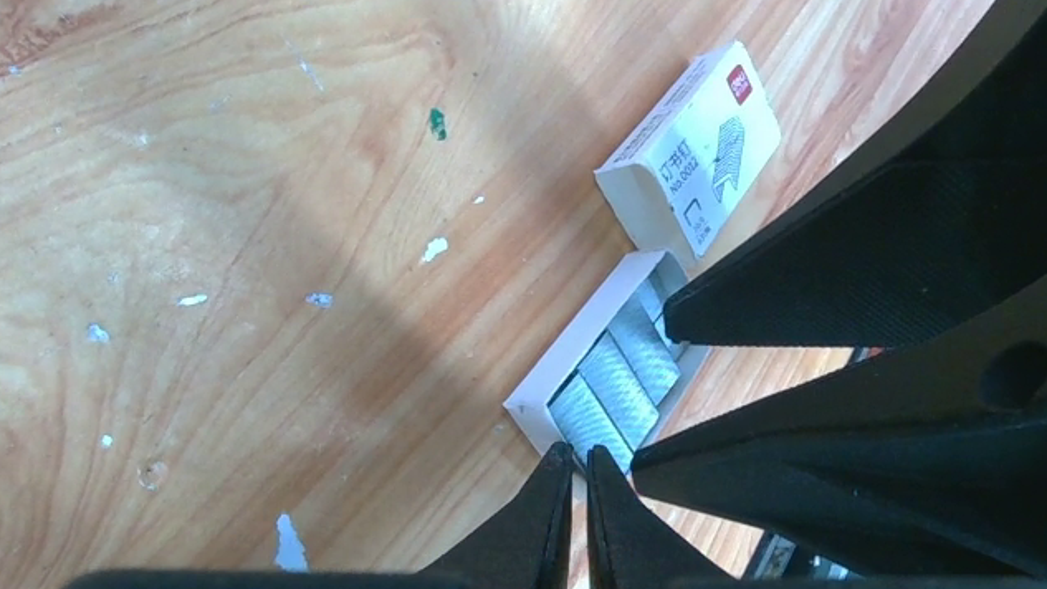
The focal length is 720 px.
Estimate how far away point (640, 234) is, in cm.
17.9
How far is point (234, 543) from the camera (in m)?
0.120
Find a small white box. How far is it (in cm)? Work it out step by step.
Position in the image: (677, 176)
Endpoints: (650, 111), (744, 193)
Span in the image = √((744 − 650)² + (193 − 111)²) = 125 px
Physical span ≈ 3.2 cm
Depth = focal length × physical span / span in the image = 720 × 3.2 / 125 = 18.4 cm
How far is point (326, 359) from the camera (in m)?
0.130
